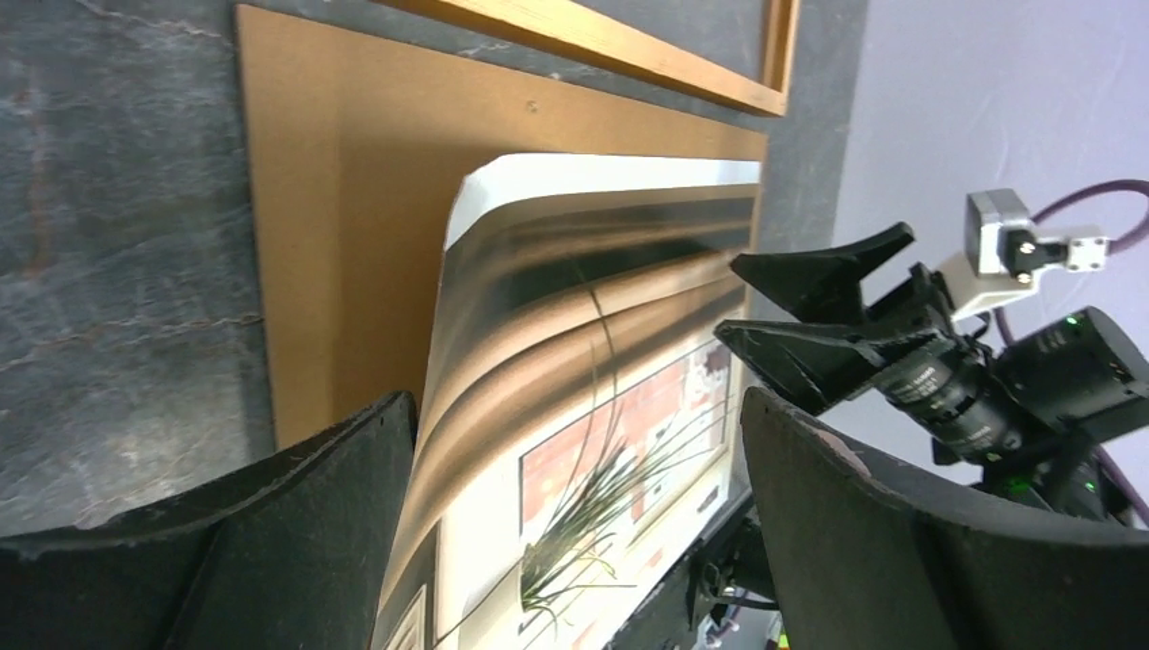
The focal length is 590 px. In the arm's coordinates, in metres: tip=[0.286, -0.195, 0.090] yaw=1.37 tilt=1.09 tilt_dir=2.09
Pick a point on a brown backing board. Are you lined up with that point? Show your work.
Brown backing board: at (381, 115)
Where the gripper would land, going straight down: (377, 349)
Error right in the picture ≈ 0.007 m
Error up in the picture ≈ 0.074 m
Picture right, in the arm's axes = (cos(yaw), sin(yaw)) = (cos(1.37), sin(1.37)) = (0.199, 0.980)
Picture up, in the arm's axes = (-sin(yaw), cos(yaw)) = (-0.980, 0.199)
Move = error right × picture right + error up × picture up = 0.007 × (0.199, 0.980) + 0.074 × (-0.980, 0.199) = (-0.071, 0.022) m
New position = tip + move = (0.286, -0.195) + (-0.071, 0.022) = (0.215, -0.173) m
Length of the move = √((-0.071)² + 0.022²) = 0.074 m
Lined up (within 0.02 m)? 0.074 ≥ 0.02, so no
